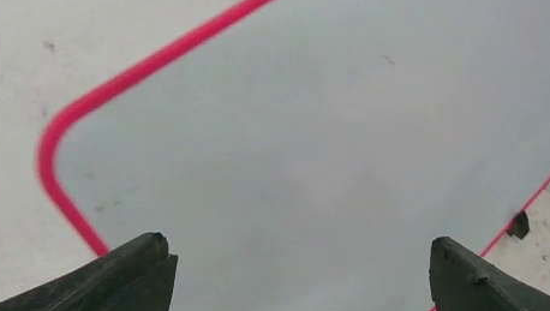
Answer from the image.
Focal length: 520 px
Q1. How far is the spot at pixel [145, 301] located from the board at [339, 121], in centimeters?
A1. 17.5 cm.

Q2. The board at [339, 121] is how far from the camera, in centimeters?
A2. 28.0 cm.

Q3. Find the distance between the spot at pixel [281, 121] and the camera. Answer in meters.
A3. 0.256 m.

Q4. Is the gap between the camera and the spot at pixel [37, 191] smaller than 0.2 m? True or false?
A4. False.

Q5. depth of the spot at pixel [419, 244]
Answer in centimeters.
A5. 36.8 cm.

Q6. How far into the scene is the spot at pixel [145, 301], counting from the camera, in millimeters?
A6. 127 mm.

